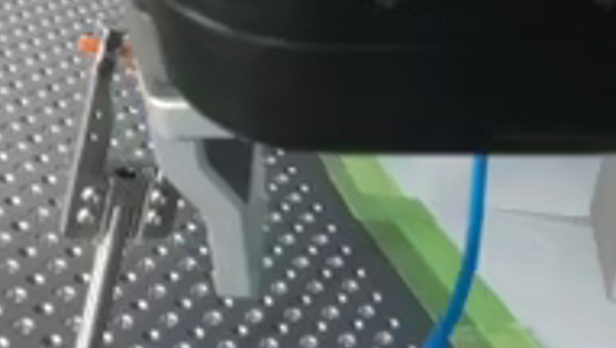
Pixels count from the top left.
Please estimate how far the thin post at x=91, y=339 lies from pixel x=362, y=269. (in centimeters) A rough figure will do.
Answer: Around 22 centimeters.
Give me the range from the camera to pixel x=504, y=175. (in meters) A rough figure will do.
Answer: Roughly 0.66 meters.
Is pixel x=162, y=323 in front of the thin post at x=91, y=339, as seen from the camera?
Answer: No.
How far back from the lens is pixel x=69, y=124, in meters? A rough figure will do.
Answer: Somewhere near 0.55 meters.
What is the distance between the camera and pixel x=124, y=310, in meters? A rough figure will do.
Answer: Somewhere near 0.42 meters.
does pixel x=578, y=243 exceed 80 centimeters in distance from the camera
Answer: No.
